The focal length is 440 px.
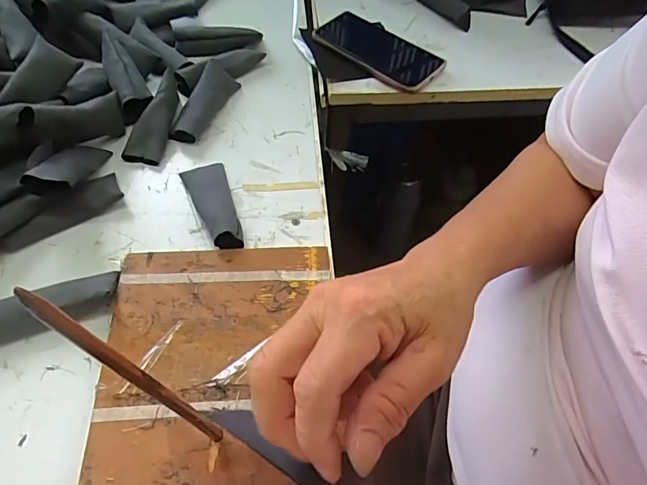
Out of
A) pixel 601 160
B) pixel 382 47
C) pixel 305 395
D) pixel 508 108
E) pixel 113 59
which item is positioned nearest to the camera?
pixel 305 395

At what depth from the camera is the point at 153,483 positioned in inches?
11.43

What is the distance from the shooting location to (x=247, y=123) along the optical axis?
494 mm

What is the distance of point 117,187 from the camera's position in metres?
0.423

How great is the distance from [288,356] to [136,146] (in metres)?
0.353

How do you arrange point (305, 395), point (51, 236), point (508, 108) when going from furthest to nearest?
1. point (508, 108)
2. point (51, 236)
3. point (305, 395)

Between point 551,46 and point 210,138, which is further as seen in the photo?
point 551,46

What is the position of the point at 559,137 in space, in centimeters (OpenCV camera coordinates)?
(16.5, -7.3, 30.7)

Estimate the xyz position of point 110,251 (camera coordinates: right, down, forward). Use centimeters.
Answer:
(-19.3, 0.8, 39.9)

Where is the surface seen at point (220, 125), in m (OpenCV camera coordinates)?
(-0.115, -0.130, 0.491)

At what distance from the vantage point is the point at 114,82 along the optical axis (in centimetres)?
46.6

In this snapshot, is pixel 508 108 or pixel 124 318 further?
pixel 508 108

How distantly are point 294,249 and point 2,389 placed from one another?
0.809ft

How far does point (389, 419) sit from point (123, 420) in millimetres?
223

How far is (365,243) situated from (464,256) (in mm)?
744

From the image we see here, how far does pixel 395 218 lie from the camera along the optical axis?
3.144 ft

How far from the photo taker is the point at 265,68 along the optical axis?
0.543m

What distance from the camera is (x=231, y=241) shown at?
386mm

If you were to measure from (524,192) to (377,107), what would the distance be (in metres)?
0.294

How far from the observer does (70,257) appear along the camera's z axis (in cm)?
39.7

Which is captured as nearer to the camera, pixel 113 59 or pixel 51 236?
pixel 51 236

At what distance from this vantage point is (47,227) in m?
0.403

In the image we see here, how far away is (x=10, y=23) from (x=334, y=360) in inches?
21.87
